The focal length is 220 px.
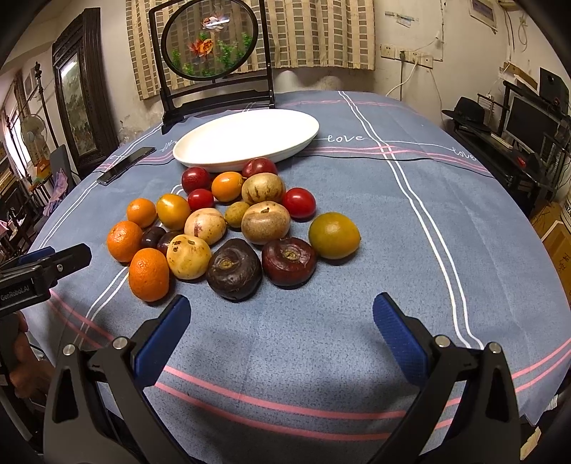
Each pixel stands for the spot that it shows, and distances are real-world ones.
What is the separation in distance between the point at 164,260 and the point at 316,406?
15.2cm

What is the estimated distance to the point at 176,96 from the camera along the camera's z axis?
53.7 centimetres

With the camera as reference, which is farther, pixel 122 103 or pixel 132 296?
pixel 122 103

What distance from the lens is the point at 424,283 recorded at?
14.7 cm

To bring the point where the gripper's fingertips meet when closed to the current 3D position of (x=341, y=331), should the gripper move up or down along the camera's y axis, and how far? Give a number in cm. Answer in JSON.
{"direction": "down", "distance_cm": 2.9}

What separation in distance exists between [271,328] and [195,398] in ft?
0.236

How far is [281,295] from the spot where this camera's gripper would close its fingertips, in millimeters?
30

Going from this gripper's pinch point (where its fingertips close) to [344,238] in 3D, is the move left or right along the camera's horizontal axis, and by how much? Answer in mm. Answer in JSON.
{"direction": "right", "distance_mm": 45}

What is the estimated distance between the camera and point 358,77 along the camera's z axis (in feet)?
3.095

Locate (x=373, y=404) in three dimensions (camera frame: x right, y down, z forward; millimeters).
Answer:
(53, 100, 91)

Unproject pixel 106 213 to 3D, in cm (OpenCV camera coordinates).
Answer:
(-28.3, -3.1, 26.9)

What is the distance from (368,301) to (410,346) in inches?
3.24

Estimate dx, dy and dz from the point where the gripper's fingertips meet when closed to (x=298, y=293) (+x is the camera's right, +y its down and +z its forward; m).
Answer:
(0.011, 0.008, 0.029)

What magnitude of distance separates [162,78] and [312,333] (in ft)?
2.506

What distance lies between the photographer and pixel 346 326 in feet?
0.441

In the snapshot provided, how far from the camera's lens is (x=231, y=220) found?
20.5 cm

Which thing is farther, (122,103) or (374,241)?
(122,103)

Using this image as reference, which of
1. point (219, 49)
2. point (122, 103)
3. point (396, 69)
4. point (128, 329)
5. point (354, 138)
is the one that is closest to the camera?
point (128, 329)

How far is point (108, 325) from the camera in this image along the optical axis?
0.131 meters

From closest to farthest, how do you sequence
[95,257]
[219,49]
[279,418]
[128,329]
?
[279,418]
[128,329]
[95,257]
[219,49]

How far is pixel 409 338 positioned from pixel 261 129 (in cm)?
43.5

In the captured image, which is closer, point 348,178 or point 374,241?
point 374,241

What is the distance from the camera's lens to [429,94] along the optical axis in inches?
35.21

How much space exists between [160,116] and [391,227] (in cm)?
159.3

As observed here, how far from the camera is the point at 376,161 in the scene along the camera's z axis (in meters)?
0.285

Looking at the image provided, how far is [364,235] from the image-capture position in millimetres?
191

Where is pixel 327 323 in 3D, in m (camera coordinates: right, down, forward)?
(0.030, 0.062, 0.138)
